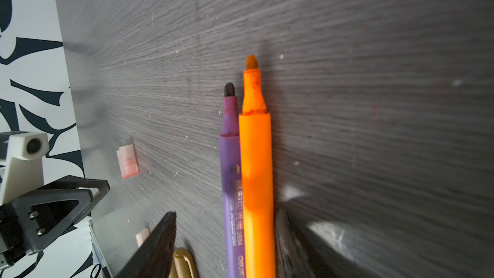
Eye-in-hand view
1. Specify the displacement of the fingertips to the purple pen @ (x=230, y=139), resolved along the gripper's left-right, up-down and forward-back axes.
Right 0.3 cm, up 3.4 cm, forward 1.9 cm.
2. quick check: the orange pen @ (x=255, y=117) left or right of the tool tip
Right.
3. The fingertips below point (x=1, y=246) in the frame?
No.
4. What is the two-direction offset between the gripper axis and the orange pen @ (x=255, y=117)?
Right 1.4 cm, up 4.9 cm.
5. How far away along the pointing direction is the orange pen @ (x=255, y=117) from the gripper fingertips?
Approximately 1.2 cm.
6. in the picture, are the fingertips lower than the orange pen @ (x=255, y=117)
Yes.
